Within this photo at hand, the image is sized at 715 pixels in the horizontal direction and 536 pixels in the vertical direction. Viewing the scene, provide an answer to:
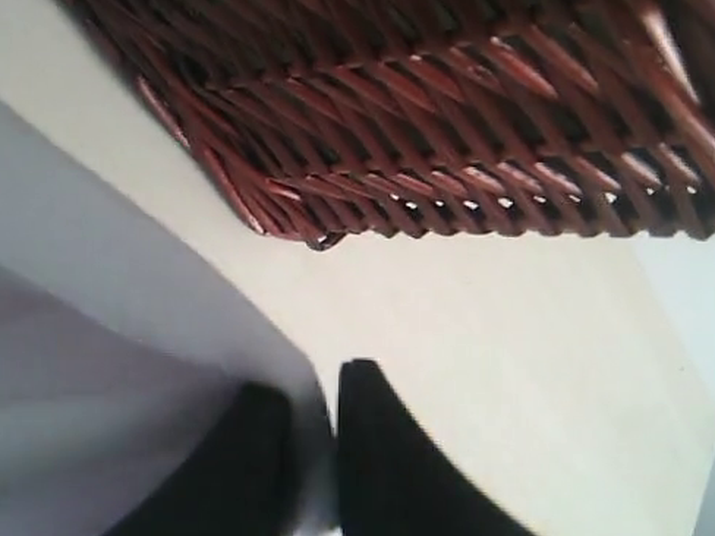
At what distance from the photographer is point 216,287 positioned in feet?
1.035

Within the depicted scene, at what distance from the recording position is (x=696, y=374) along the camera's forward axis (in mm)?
686

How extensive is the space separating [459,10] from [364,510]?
12.5 centimetres

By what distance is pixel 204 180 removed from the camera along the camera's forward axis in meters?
0.311

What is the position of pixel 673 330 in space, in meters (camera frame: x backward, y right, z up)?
(-0.653, 0.271, -0.052)

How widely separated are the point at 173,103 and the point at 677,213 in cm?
18.2

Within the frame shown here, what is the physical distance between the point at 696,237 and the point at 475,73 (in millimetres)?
77

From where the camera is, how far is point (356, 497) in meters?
0.099

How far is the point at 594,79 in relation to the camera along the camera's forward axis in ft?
0.570

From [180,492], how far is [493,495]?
41.8cm

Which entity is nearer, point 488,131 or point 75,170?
point 488,131

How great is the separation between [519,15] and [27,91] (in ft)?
0.594

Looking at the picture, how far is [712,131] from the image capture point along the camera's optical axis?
0.170 metres

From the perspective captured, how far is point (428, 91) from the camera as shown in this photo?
205 mm

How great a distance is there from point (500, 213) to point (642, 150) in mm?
62

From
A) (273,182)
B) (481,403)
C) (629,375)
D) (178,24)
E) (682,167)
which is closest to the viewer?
(682,167)

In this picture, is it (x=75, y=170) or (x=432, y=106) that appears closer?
(x=432, y=106)

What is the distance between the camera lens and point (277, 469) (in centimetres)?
9.4

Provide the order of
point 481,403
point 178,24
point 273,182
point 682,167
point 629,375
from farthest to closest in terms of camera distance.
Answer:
1. point 629,375
2. point 481,403
3. point 273,182
4. point 178,24
5. point 682,167

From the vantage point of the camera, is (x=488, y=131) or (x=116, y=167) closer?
(x=488, y=131)

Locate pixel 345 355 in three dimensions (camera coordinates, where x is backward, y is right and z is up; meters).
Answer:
(-0.375, -0.007, -0.044)

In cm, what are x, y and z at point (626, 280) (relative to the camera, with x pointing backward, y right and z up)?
(-59.4, 21.3, -0.9)

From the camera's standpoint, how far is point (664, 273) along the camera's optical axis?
610 millimetres
